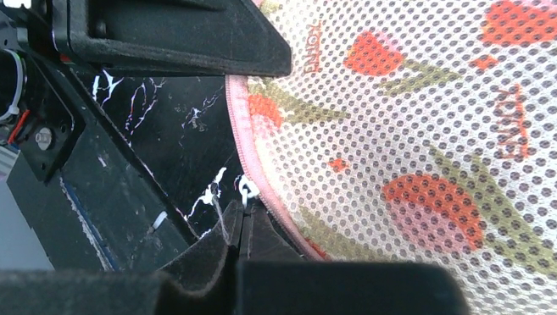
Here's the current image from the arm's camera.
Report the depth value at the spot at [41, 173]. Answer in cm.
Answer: Somewhere near 30.5 cm.
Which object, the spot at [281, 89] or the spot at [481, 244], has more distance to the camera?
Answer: The spot at [281, 89], by depth.
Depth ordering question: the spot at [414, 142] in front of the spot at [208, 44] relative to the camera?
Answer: Yes
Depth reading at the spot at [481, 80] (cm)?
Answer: Approximately 11.0 cm.
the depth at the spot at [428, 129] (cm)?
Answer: 11.4 cm, roughly.
